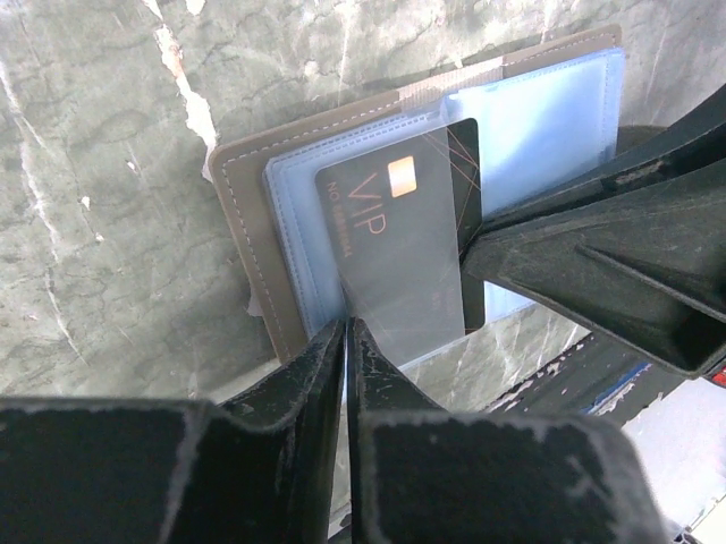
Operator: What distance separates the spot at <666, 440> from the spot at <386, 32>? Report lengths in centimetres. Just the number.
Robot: 44.3
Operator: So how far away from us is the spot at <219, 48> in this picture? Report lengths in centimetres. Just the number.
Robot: 10.6
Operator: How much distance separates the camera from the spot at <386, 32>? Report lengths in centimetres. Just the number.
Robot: 12.6
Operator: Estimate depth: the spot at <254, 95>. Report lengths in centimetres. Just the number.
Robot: 11.5
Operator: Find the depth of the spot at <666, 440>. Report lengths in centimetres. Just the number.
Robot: 39.9
